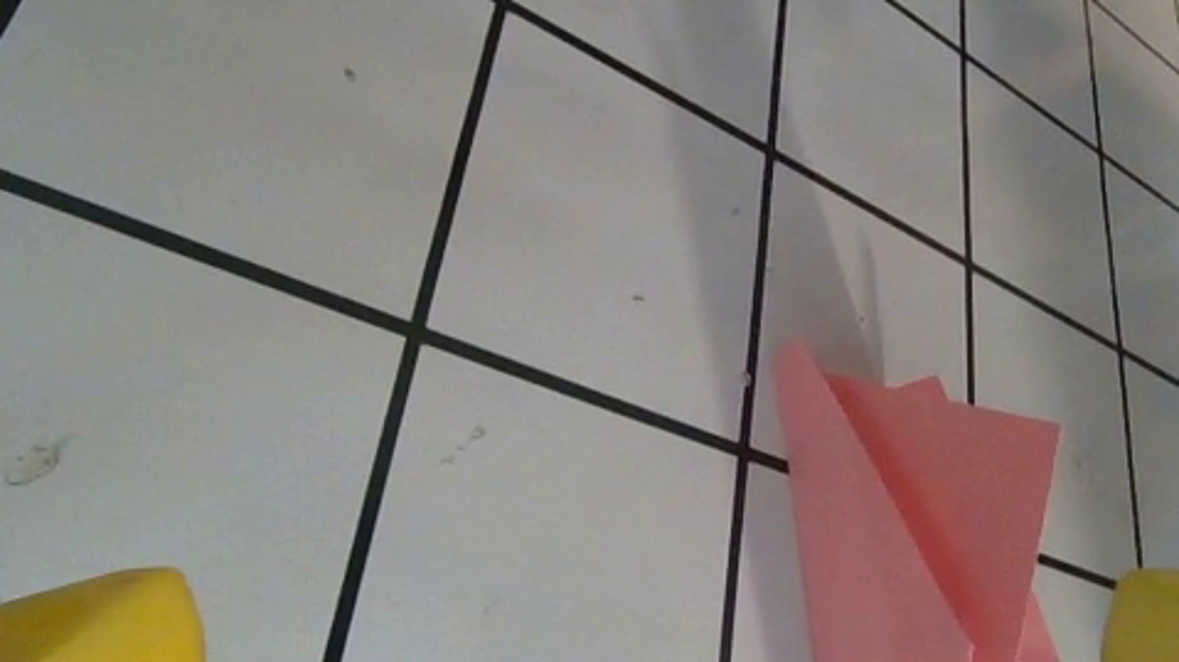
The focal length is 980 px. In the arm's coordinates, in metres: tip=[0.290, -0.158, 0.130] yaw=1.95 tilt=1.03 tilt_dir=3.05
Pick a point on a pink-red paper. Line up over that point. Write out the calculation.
Pink-red paper: at (921, 490)
Going straight down, the gripper lands at: (255, 647)
Error right in the picture ≈ 0.155 m
Error up in the picture ≈ 0.041 m
Picture right, in the arm's axes = (cos(yaw), sin(yaw)) = (cos(1.95), sin(1.95)) = (-0.370, 0.929)
Picture up, in the arm's axes = (-sin(yaw), cos(yaw)) = (-0.929, -0.370)
Move = error right × picture right + error up × picture up = 0.155 × (-0.370, 0.929) + 0.041 × (-0.929, -0.370) = (-0.095, 0.129) m
New position = tip + move = (0.290, -0.158) + (-0.095, 0.129) = (0.195, -0.029) m
Distance to move = √((-0.095)² + 0.129²) = 0.160 m
Lined up before the move (within 0.02 m)? 0.160 ≥ 0.02, so no
